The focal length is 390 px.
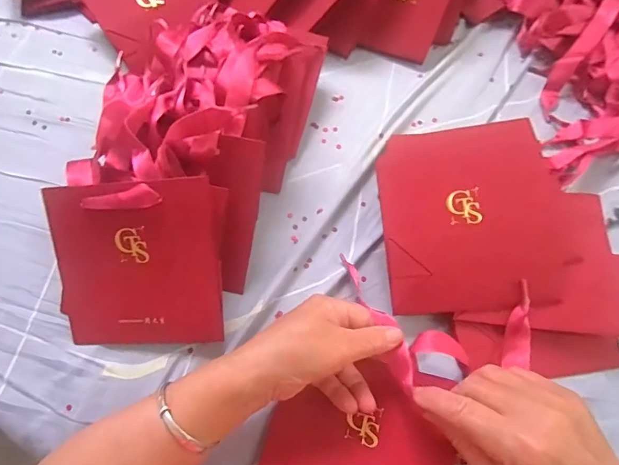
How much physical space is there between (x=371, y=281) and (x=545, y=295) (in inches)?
5.68

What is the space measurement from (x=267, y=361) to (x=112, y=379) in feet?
0.547

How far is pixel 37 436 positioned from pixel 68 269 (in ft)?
0.470

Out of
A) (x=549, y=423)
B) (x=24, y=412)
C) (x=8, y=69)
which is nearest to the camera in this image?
(x=549, y=423)

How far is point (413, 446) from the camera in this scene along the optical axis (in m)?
0.288

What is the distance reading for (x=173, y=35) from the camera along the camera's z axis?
14.99 inches

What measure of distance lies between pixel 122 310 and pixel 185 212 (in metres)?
0.106

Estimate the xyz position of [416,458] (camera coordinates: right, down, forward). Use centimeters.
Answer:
(8.0, 17.0, 28.4)

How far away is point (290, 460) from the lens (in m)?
0.287

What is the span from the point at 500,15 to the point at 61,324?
0.638 metres

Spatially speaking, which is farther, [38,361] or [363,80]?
[363,80]

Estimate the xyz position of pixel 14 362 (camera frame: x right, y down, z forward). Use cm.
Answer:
(-26.6, 11.7, 32.2)

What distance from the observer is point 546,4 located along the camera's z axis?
54.0 centimetres

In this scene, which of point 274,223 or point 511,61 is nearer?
point 274,223

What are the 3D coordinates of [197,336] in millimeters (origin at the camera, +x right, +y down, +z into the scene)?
(-98, 91, 326)

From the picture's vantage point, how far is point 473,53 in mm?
527

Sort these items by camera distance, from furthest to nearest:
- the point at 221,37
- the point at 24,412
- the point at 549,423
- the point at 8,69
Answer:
the point at 8,69 → the point at 221,37 → the point at 24,412 → the point at 549,423

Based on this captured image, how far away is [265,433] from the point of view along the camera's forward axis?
0.300 meters

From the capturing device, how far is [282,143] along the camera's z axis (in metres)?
0.420

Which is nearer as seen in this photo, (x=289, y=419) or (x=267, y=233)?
(x=289, y=419)

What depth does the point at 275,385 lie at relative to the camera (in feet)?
0.843

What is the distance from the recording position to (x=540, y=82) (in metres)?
0.503

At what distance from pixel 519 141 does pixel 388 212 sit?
149 mm
